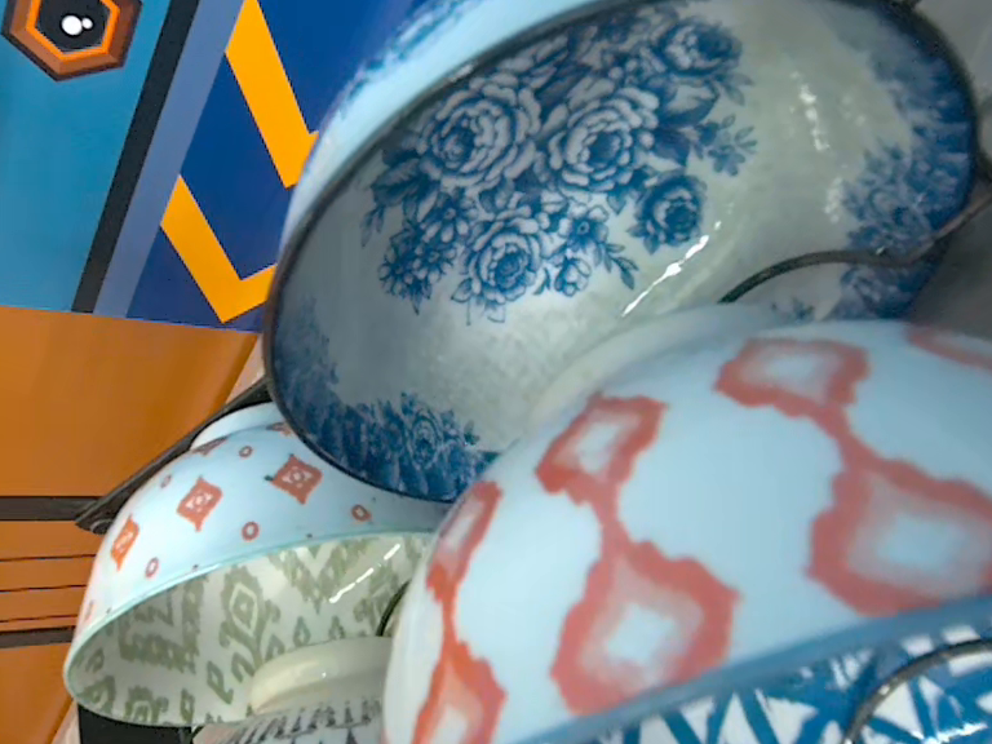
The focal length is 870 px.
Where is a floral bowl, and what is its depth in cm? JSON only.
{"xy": [647, 115], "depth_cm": 17.6}
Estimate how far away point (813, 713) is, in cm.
15.9
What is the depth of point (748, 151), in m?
0.175
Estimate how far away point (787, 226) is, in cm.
17.9
